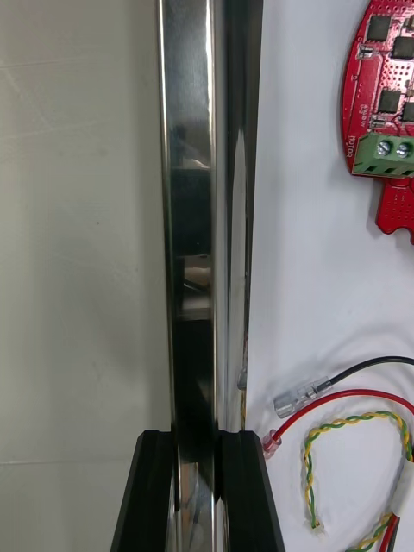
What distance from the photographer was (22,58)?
0.307 ft

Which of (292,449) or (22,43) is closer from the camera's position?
(22,43)

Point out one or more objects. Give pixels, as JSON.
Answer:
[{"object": "metal tray", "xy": [192, 215]}]

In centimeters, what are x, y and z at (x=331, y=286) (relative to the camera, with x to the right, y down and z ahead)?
(4.3, 0.4, 11.2)

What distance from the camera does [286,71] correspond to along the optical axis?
0.10 metres

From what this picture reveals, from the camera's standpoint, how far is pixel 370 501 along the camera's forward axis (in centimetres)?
13.4

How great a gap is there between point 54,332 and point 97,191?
49 mm

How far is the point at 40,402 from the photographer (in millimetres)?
121

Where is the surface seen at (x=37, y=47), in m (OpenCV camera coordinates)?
(-0.045, -0.063, 0.093)

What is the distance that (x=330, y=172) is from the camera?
10.3cm

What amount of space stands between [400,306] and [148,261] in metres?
0.09

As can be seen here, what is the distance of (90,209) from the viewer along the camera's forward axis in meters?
0.10

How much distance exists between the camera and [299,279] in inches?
4.37

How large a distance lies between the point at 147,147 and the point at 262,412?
0.10m

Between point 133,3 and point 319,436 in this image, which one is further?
point 319,436

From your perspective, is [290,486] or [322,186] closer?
[322,186]

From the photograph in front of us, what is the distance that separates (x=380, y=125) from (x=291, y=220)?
0.04 meters

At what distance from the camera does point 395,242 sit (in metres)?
0.11
